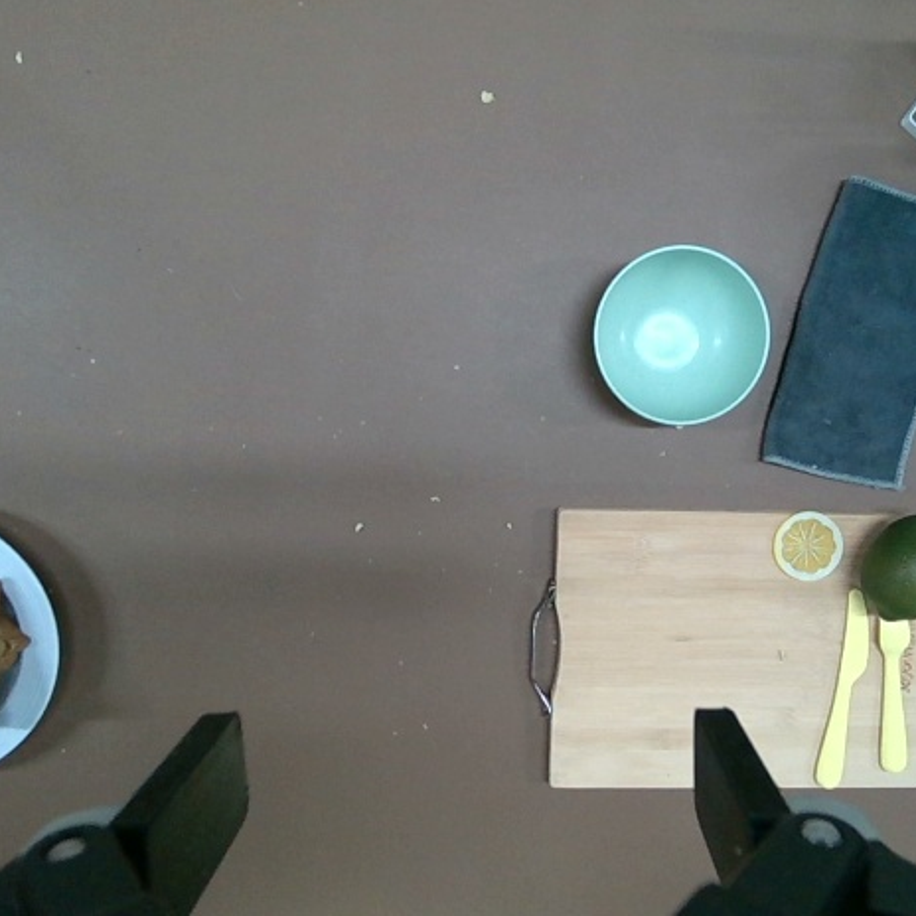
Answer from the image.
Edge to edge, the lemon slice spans 6 cm.
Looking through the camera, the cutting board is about 63 cm away.
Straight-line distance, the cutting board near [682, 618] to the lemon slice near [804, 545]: 12 cm.
